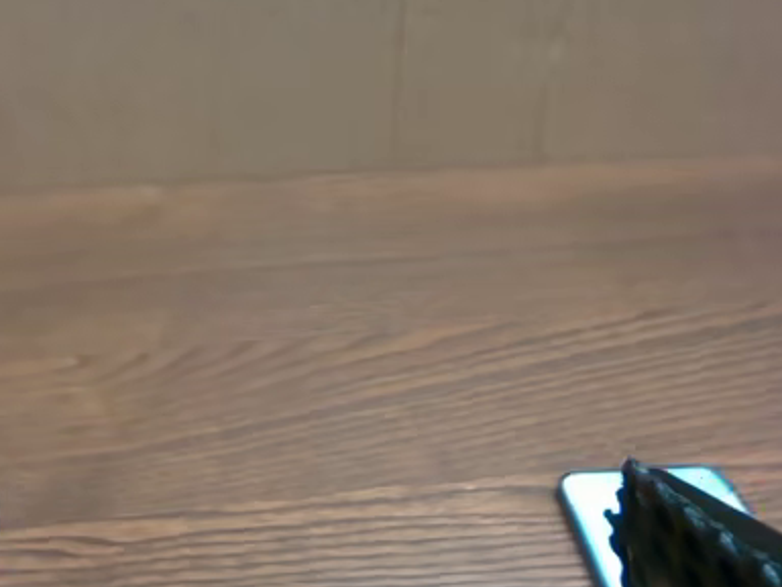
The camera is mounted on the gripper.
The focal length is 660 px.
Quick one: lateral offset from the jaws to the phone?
12.6 cm right

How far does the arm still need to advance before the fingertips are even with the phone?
15.4 cm

